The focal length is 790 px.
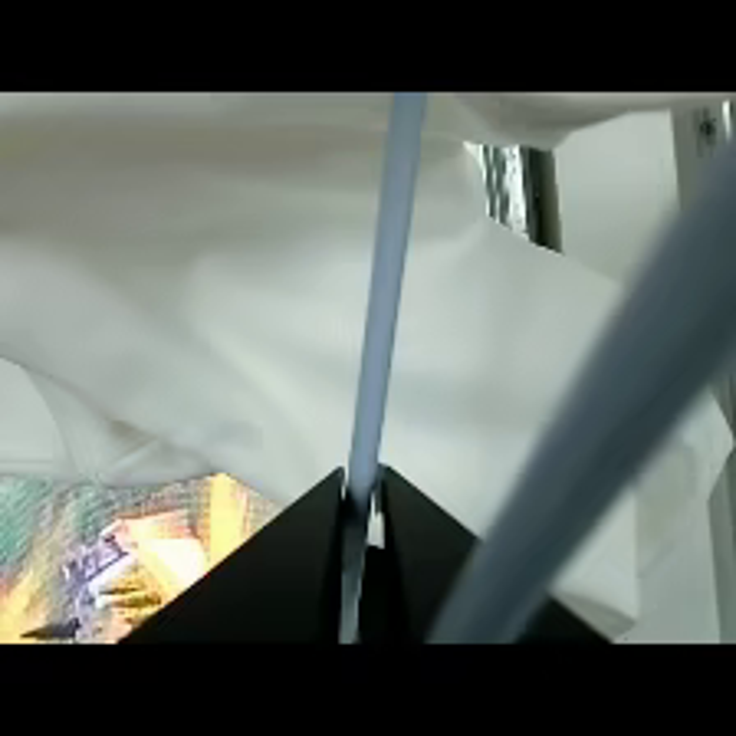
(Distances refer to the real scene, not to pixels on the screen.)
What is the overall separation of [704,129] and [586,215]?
0.07 m

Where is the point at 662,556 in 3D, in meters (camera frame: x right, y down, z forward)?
(0.142, 0.079, 0.353)

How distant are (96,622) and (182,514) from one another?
0.05 metres

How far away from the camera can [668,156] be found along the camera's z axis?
0.36 meters

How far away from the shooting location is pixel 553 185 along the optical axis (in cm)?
35.3

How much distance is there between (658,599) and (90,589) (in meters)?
0.24

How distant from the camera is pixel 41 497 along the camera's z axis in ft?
1.01

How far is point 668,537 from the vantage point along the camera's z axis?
1.152ft

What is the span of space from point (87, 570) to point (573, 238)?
25.0 centimetres

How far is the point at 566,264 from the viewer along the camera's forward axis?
344 mm

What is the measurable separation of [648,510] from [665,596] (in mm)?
41

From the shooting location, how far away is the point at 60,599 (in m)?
0.31

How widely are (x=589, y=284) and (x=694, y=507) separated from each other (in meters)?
0.11

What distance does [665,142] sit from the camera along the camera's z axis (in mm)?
363

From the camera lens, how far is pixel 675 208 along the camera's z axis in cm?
36.1

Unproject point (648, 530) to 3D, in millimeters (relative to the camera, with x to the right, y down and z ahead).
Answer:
(135, 67, 348)

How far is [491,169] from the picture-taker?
346 millimetres

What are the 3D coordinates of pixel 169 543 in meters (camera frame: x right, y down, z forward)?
(-0.070, 0.066, 0.317)
